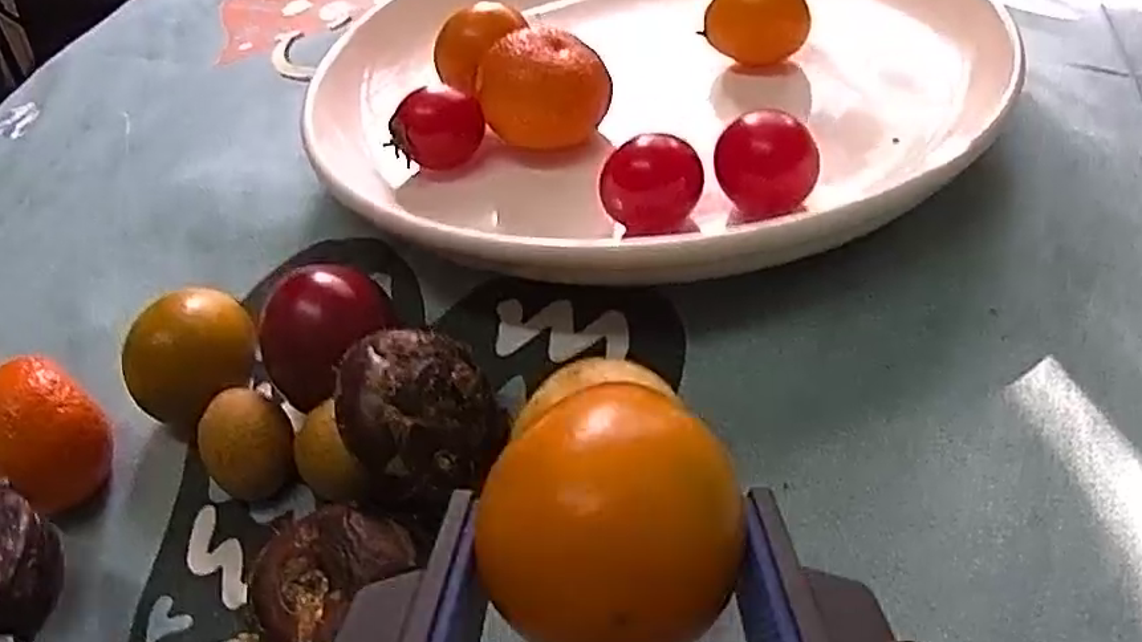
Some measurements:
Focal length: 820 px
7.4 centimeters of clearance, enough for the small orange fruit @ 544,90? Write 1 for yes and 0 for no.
1
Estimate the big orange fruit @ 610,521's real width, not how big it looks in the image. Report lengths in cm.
about 3.7 centimeters
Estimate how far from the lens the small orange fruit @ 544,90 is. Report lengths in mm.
about 251 millimeters
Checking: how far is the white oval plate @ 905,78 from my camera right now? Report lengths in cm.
about 27.9 centimeters
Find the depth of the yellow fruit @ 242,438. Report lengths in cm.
about 18.5 centimeters
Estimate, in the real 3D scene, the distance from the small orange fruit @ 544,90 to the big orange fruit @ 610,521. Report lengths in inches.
about 7.1 inches
